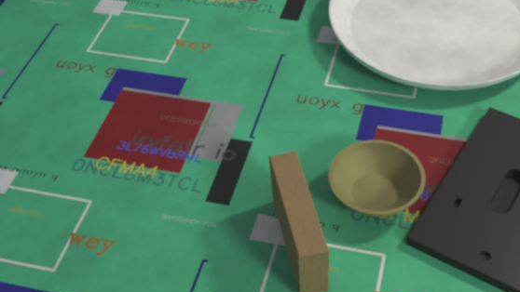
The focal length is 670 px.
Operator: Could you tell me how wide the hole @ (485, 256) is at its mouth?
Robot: Around 0.9 cm.
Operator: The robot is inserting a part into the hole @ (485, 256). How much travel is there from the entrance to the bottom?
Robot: Around 0.3 cm.
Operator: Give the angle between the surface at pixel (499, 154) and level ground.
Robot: Around 0°.
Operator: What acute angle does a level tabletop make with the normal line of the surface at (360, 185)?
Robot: Around 89°.
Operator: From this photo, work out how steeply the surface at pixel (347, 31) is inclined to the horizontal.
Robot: Around 25°.
